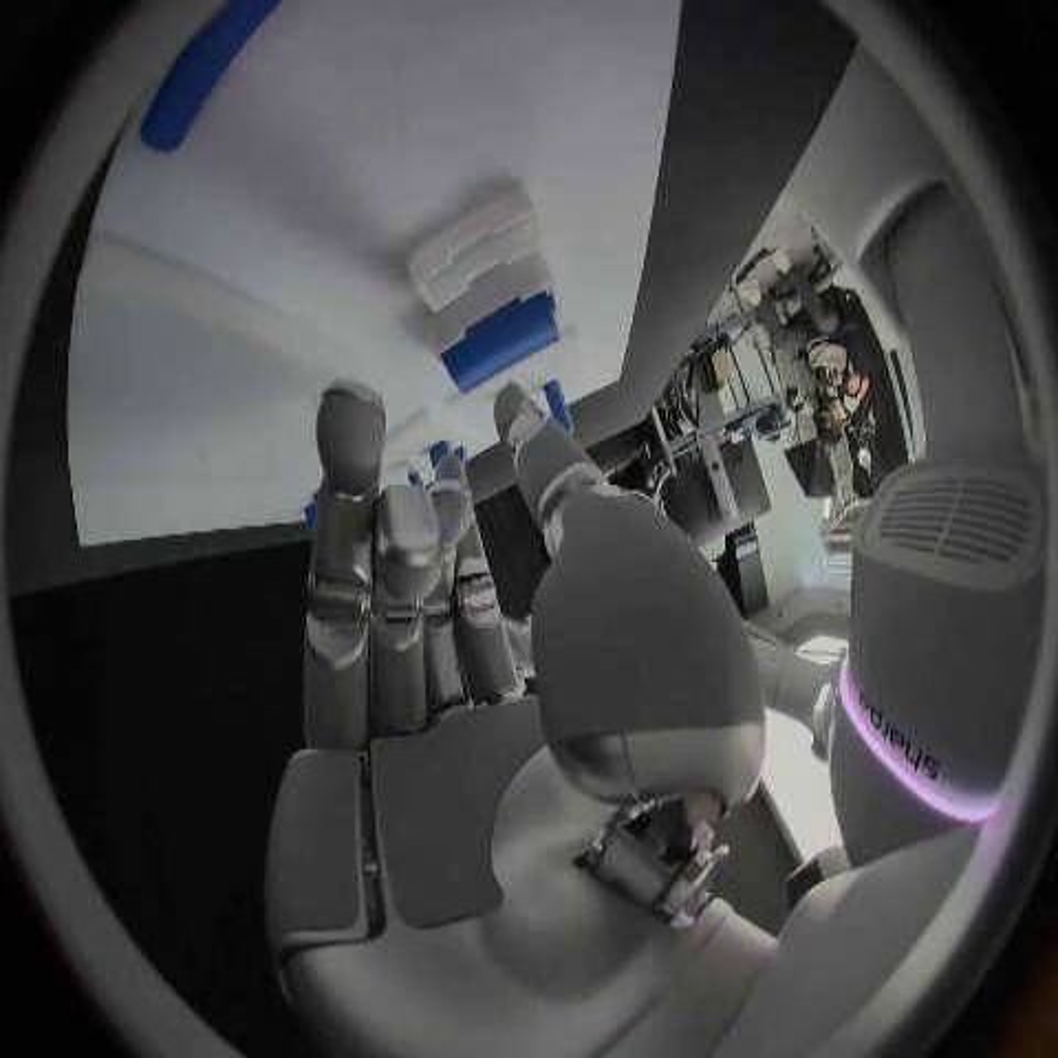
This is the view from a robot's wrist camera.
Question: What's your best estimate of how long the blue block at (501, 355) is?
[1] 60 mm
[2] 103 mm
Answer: [1] 60 mm

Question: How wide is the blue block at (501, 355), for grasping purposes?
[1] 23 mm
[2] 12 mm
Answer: [1] 23 mm

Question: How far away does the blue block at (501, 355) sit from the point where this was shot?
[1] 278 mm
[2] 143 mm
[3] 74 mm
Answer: [2] 143 mm

